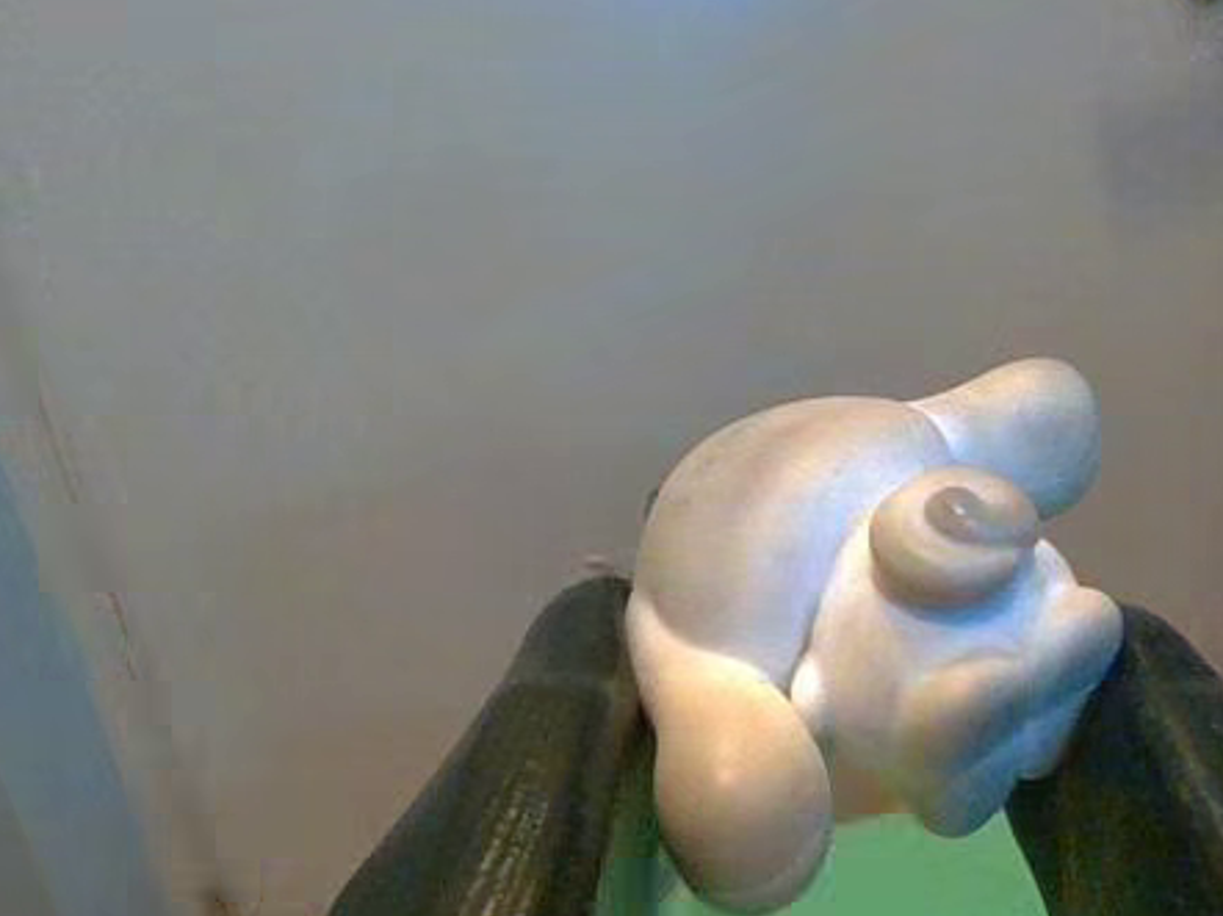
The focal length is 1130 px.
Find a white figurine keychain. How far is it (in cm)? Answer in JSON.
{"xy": [867, 637], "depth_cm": 8.0}
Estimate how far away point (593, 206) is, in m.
0.789
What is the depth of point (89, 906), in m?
0.933
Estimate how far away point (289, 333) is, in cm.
79.5
